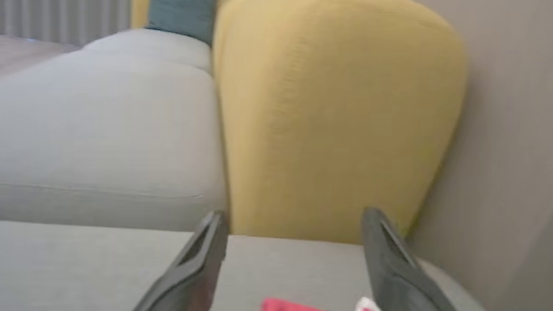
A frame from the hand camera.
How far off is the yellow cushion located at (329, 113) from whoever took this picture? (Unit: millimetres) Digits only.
447
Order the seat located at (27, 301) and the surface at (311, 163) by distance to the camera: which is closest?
seat located at (27, 301)
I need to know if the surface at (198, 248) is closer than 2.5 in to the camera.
No.
